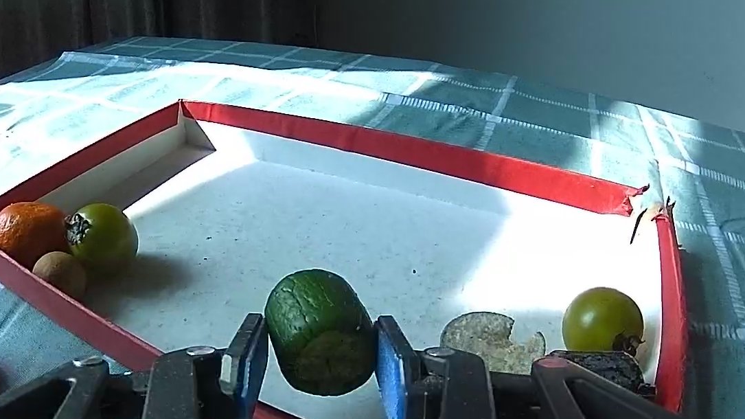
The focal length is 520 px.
A gripper closing on the green fruit at (318, 324) needs an opening of about 0.024m.
Measured from the camera, the green fruit at (318, 324) is 0.114m away.
